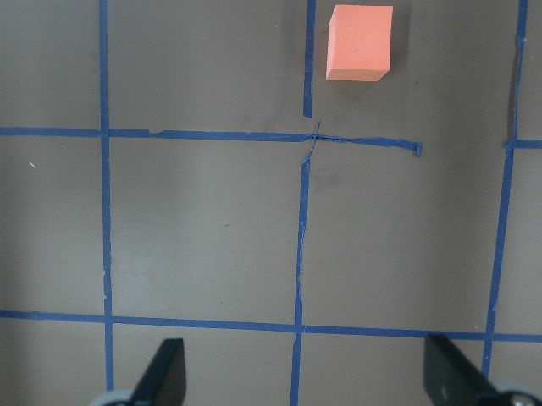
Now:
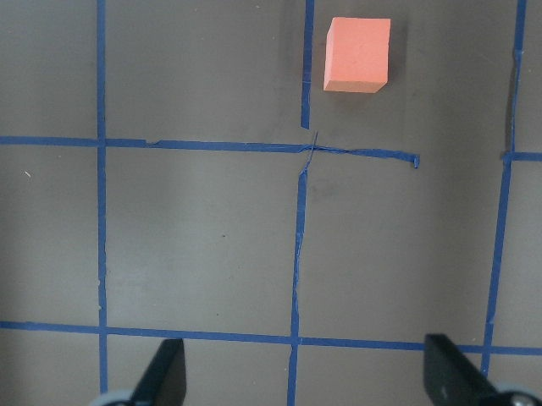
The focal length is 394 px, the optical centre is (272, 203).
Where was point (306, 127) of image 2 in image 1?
[309, 116]
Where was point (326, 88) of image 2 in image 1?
[328, 76]
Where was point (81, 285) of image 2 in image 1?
[87, 275]
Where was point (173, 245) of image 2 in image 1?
[177, 235]
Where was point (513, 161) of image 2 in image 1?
[515, 149]
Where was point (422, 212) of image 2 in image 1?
[424, 200]
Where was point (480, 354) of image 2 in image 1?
[482, 341]
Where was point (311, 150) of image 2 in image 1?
[313, 139]
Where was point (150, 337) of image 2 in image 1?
[155, 326]
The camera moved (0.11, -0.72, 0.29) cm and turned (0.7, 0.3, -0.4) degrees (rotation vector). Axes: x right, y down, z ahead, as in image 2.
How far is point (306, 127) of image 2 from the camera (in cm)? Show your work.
In image 1: (309, 116)
Lens distortion: small
With the camera's turn undone = (309, 116) rotated by (-0.7, -0.3, 0.4) degrees = (307, 121)
Disparity in y = 121 - 127 = -6 px, too small to triangulate
Depth: about 46.4 cm
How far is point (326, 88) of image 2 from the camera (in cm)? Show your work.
In image 1: (328, 76)
Lens distortion: small
With the camera's turn undone = (328, 76) rotated by (-0.7, -0.3, 0.4) degrees = (327, 82)
Disparity in y = 82 - 88 = -6 px, too small to triangulate
Depth: about 44.5 cm
